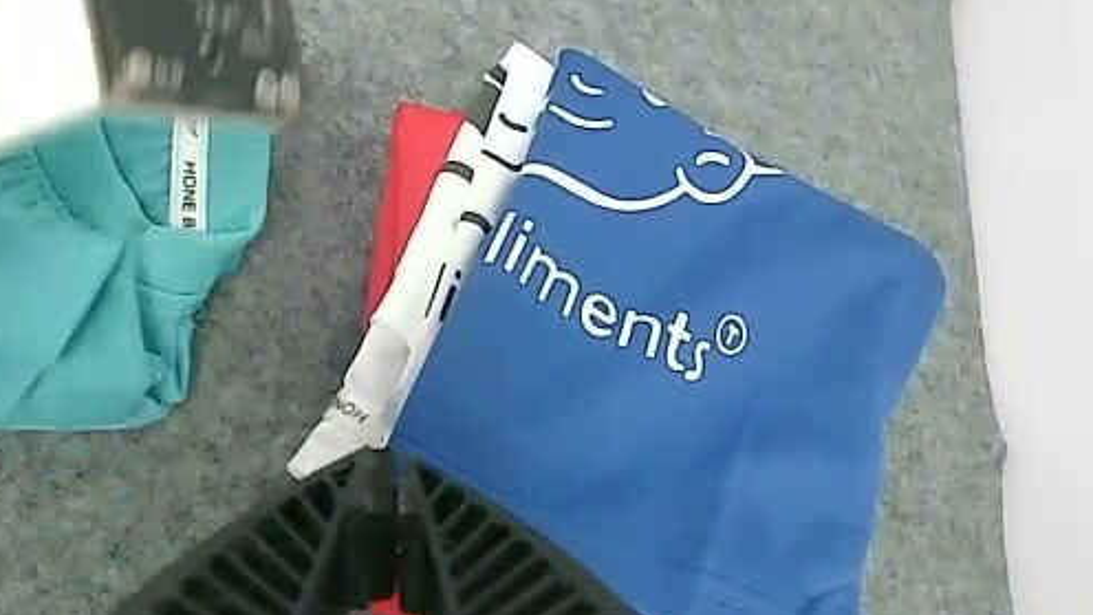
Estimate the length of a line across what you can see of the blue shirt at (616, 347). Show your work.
True size ~ 13.8 cm
Edge pixels: (474, 267), (875, 493)
Size in the image = sqrt((875 - 474)**2 + (493 - 267)**2) = 460 px
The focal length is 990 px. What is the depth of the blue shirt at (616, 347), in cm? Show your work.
Distance = focal length * true size / size in the image = 990 * 13.8 / 460 = 29.7 cm
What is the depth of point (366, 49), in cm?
35.2
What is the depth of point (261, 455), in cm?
29.6
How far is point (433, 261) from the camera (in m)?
0.302
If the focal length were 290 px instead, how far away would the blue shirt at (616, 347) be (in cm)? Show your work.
Distance = focal length * true size / size in the image = 290 * 13.8 / 460 = 8.7 cm
